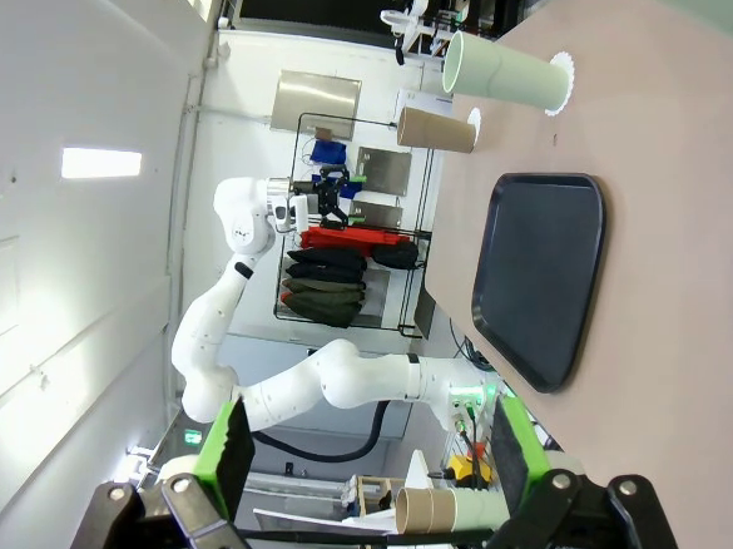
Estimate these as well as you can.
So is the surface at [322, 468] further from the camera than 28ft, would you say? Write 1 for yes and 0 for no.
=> 0
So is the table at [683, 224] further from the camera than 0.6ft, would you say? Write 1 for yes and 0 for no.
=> 1
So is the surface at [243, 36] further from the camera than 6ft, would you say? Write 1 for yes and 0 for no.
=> 1
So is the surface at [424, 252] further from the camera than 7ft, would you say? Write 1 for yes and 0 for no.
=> 1
